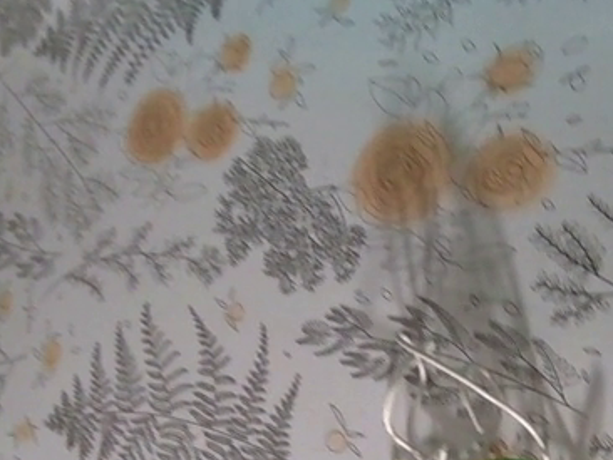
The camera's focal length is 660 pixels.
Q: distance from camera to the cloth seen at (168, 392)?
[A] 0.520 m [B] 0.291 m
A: [B]
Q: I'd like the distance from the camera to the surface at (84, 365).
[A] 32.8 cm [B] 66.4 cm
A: [A]
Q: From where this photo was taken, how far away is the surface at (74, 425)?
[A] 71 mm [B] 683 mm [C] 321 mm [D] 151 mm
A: [C]
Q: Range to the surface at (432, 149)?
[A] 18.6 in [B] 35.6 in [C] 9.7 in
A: [C]
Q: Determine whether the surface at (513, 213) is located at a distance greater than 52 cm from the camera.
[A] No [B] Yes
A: [A]
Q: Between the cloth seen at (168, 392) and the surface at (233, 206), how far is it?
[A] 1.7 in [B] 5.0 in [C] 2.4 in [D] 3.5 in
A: [D]
